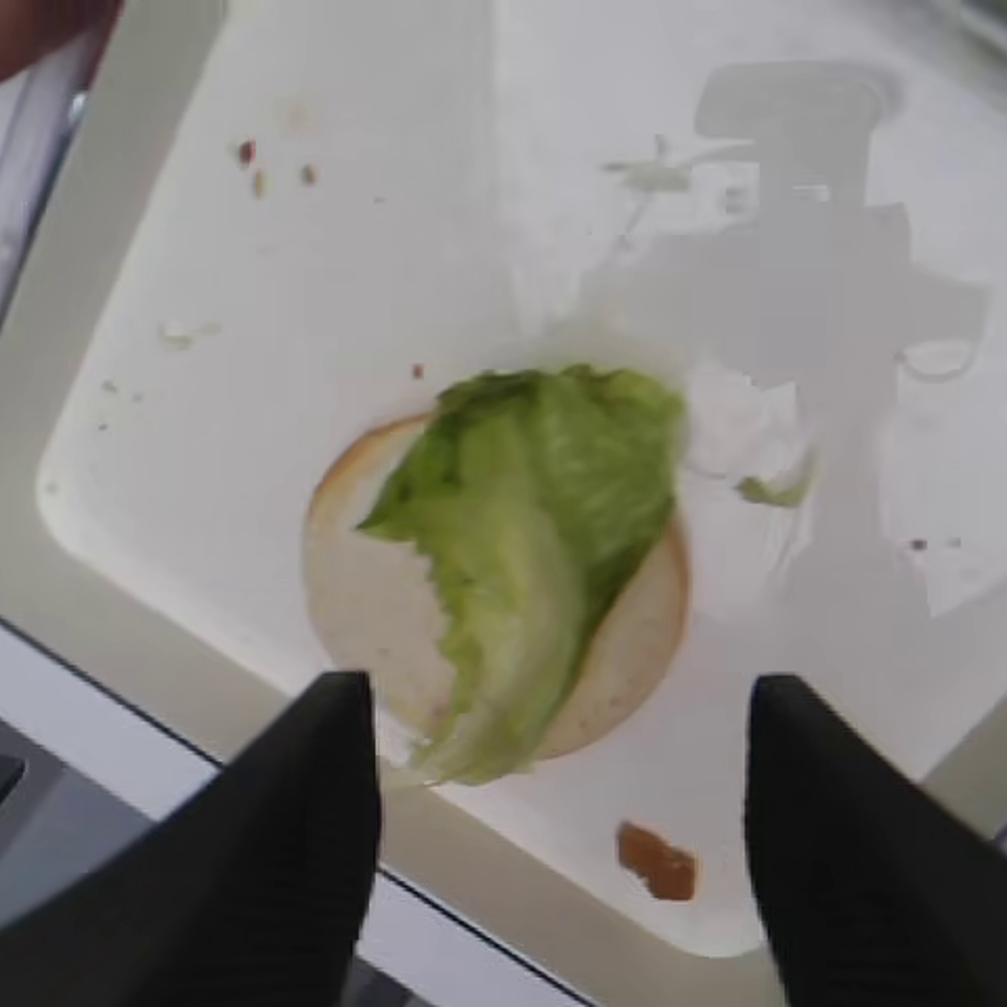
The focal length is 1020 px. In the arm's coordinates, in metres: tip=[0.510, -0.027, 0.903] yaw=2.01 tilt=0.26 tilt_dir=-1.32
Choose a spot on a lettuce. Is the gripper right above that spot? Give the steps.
Lettuce: at (531, 491)
Going straight down, the gripper lands at: (685, 468)
Offset right in the picture ≈ -0.029 m
Offset up in the picture ≈ -0.002 m
Picture right, in the arm's axes = (cos(yaw), sin(yaw)) = (cos(2.01), sin(2.01)) = (-0.425, 0.905)
Picture up, in the arm's axes = (-sin(yaw), cos(yaw)) = (-0.905, -0.425)
Move = offset right × picture right + offset up × picture up = -0.029 × (-0.425, 0.905) + (-0.002) × (-0.905, -0.425) = (0.014, -0.025) m
Target = tip + move = (0.510, -0.027) + (0.014, -0.025) = (0.524, -0.052) m
Distance to move = √(0.014² + (-0.025)²) = 0.029 m
Lined up (within 0.02 m)? 0.029 ≥ 0.02, so no
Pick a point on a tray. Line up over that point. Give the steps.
Tray: at (798, 189)
Going straight down, the gripper lands at: (685, 468)
Offset right in the picture ≈ 0.018 m
Offset up in the picture ≈ 0.057 m
Picture right, in the arm's axes = (cos(yaw), sin(yaw)) = (cos(2.01), sin(2.01)) = (-0.425, 0.905)
Picture up, in the arm's axes = (-sin(yaw), cos(yaw)) = (-0.905, -0.425)
Move = offset right × picture right + offset up × picture up = 0.018 × (-0.425, 0.905) + 0.057 × (-0.905, -0.425) = (-0.059, -0.008) m
Target = tip + move = (0.510, -0.027) + (-0.059, -0.008) = (0.451, -0.035) m
Distance to move = √((-0.059)² + (-0.008)²) = 0.060 m
Lined up to begin with (within 0.02 m)? 0.060 ≥ 0.02, so no
